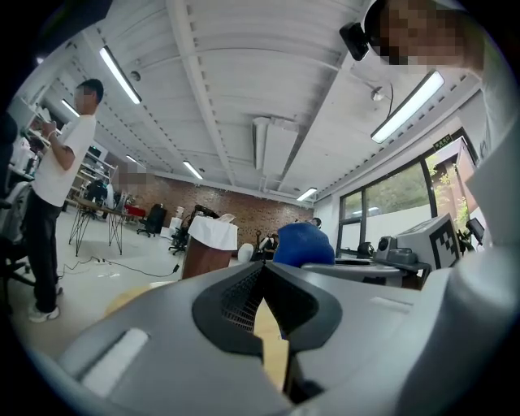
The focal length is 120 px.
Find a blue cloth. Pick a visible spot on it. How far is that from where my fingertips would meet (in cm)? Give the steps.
Where the fingertips would meet: at (270, 260), depth ≈ 11.0 cm
Blue cloth: at (304, 244), depth ≈ 12.6 cm
Ahead = object depth - fingertip depth = 12.6 - 11.0 = 1.6 cm
Right of the fingertips ≈ 3.8 cm
Down from the fingertips ≈ -0.9 cm
Straight-line distance = sqrt(ahead^2 + right^2 + down^2) = sqrt(1.6^2 + 3.8^2 + (-0.9)^2) = 4.2 cm
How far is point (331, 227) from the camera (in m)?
3.331
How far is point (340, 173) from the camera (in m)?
2.884
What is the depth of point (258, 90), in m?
1.403
